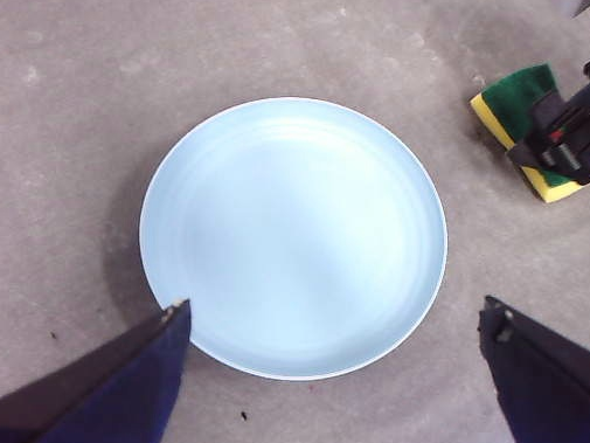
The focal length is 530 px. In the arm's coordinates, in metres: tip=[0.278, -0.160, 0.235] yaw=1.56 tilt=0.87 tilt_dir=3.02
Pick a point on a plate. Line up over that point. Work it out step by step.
Plate: pixel (293, 236)
Spot straight below the gripper: (289, 439)
Error right in the image ≈ -0.003 m
Error up in the image ≈ 0.129 m
Image right, in the arm's axes = (cos(yaw), sin(yaw)) = (cos(1.56), sin(1.56)) = (0.011, 1.000)
Image up, in the arm's axes = (-sin(yaw), cos(yaw)) = (-1.000, 0.011)
Move = error right * image right + error up * image up = -0.003 * (0.011, 1.000) + 0.129 * (-1.000, 0.011) = (-0.129, -0.002) m
New position = tip + move = (0.278, -0.160) + (-0.129, -0.002) = (0.149, -0.162) m
Length of the move = sqrt((-0.129)^2 + (-0.002)^2) = 0.129 m
Already lined up (within 0.02 m)? 0.129 >= 0.02, so no
